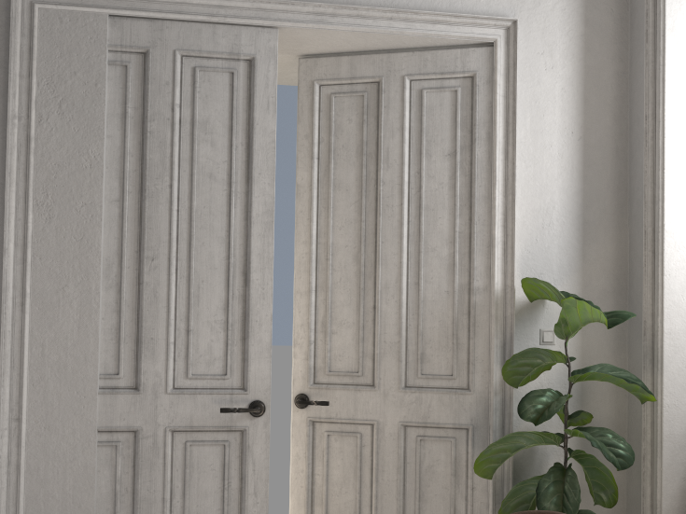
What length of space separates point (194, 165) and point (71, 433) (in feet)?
4.46

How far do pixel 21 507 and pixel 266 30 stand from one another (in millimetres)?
2481

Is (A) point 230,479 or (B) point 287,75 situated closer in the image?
(A) point 230,479

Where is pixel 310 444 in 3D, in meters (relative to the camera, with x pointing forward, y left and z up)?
(4.30, 0.17, -0.98)

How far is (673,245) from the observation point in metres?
3.80

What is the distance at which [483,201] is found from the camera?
13.5ft

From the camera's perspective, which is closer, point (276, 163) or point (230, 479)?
point (230, 479)

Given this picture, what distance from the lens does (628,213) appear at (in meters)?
4.17

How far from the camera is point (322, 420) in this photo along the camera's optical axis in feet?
14.0

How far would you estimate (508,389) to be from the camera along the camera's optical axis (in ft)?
13.1

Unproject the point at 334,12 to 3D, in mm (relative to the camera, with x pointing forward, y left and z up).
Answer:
(4060, 38, 1177)

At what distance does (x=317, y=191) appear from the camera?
4.41 m

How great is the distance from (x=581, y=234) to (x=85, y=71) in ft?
8.23

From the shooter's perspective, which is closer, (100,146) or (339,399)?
(100,146)

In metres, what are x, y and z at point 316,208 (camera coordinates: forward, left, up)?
(4.40, 0.14, 0.25)

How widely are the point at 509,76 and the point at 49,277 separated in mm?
2399

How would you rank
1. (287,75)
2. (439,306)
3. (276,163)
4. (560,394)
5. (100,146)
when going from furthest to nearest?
(276,163) > (287,75) > (439,306) > (100,146) > (560,394)

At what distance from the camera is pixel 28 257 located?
383cm

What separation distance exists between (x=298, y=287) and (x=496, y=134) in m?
1.29

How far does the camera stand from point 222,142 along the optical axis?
402 cm

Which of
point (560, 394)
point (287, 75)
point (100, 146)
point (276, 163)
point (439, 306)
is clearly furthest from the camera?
point (276, 163)

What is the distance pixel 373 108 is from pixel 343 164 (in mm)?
329

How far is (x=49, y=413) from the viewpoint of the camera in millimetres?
3802
